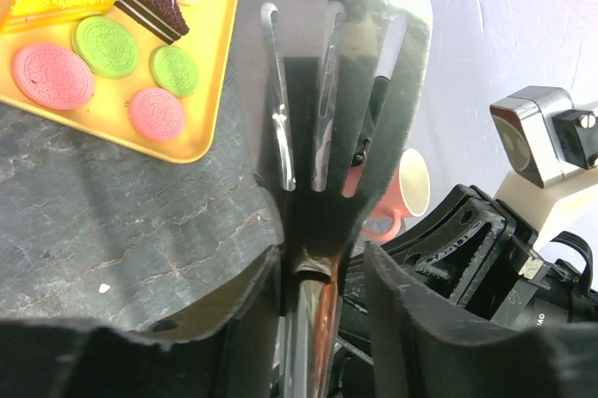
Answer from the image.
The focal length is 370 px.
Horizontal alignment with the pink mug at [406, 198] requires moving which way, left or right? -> Right.
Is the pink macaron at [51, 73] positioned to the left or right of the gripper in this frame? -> Left.
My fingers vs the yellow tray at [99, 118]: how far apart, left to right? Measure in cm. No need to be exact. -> Left: 17 cm.
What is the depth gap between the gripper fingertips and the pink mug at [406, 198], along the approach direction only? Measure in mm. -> 216 mm.
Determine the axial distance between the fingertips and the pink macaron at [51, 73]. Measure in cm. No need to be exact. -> 15 cm.
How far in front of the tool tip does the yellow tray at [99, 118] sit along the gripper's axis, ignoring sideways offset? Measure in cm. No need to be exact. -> 14 cm.
